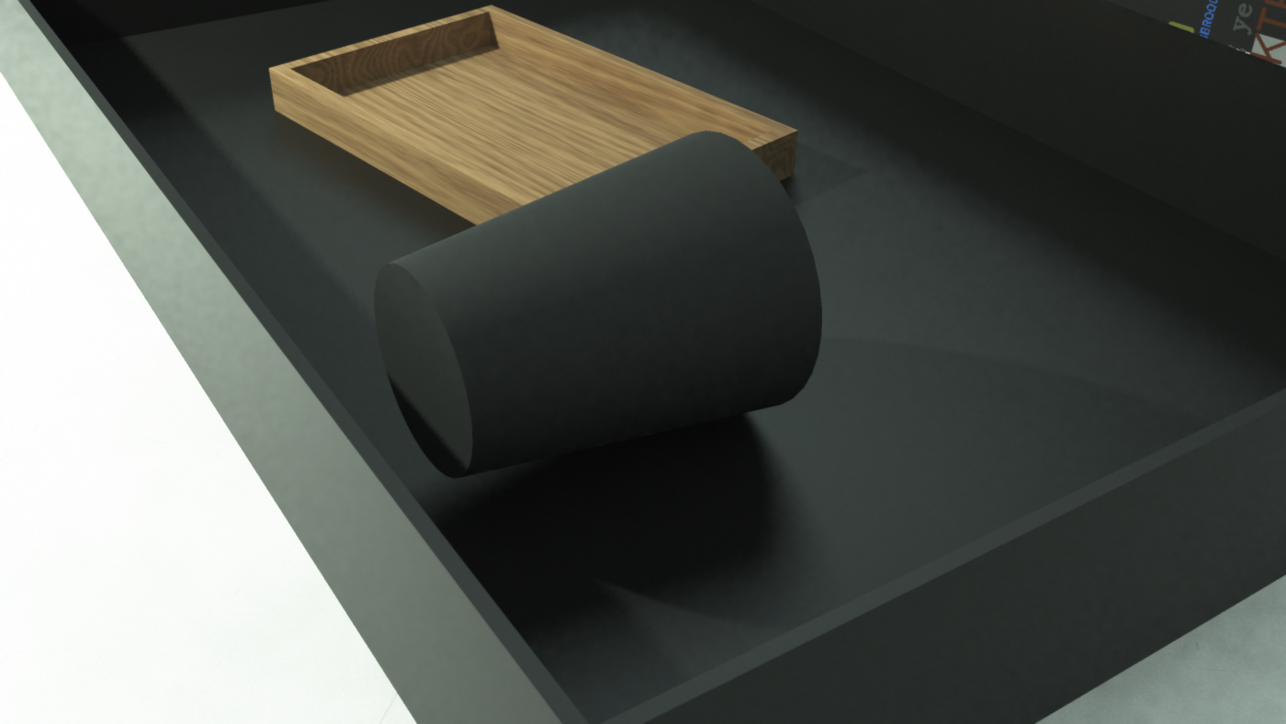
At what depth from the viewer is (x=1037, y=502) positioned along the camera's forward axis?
16.07 inches

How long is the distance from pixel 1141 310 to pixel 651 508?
221 millimetres

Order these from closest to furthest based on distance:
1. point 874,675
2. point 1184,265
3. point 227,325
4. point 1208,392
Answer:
1. point 874,675
2. point 227,325
3. point 1208,392
4. point 1184,265

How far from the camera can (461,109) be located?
639 millimetres

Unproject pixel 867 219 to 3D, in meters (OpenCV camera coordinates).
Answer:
(0.095, -0.060, 0.560)

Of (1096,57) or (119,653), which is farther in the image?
(1096,57)

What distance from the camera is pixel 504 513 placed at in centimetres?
40.0

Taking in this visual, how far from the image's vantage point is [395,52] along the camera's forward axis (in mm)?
668

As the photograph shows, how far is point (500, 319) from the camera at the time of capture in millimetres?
357

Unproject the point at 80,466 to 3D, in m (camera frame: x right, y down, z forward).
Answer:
(-0.178, 0.033, 0.419)

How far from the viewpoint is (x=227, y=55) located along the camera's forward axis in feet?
2.292

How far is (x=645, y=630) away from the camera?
36.1 cm

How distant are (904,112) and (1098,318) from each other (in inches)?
7.58

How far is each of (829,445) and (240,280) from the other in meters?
0.189

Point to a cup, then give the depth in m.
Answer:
(604,311), 0.366 m

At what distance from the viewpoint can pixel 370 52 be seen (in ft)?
2.159

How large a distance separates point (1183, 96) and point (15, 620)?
0.476 metres

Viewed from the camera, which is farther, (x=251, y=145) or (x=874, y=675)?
(x=251, y=145)
